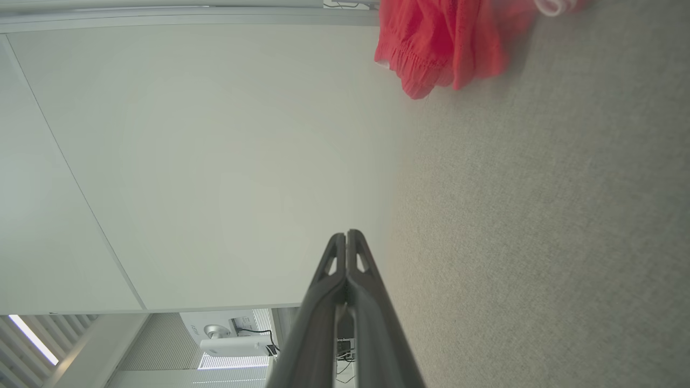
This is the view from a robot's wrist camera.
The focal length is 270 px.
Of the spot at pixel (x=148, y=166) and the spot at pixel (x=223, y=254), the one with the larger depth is the spot at pixel (x=223, y=254).
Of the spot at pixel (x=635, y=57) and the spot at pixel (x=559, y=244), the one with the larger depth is the spot at pixel (x=559, y=244).
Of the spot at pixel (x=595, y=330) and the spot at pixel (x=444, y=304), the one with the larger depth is the spot at pixel (x=444, y=304).
